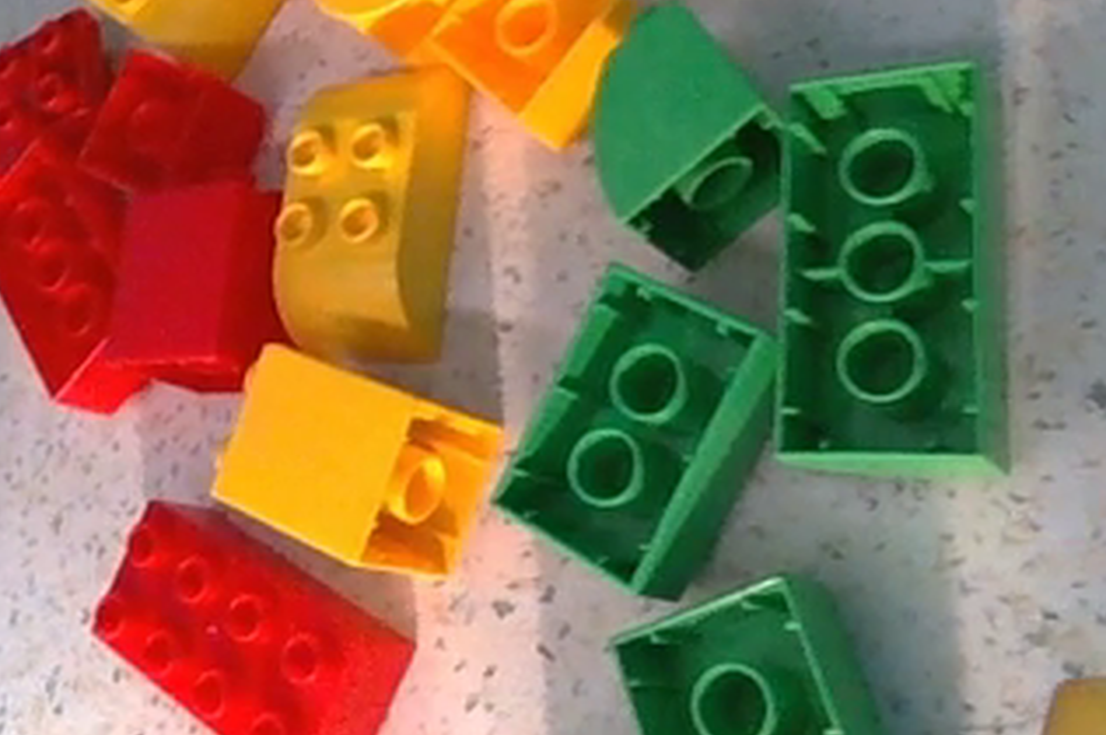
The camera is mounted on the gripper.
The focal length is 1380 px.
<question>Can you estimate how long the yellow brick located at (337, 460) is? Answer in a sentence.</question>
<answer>That's around 4.9 centimetres.</answer>
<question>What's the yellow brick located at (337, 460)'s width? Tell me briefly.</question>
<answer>Approximately 3.1 centimetres.</answer>
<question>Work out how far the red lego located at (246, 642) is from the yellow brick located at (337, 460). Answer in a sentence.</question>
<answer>They're about 4.1 centimetres apart.</answer>
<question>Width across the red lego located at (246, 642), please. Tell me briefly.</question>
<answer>About 3.3 centimetres, judging by the image.</answer>
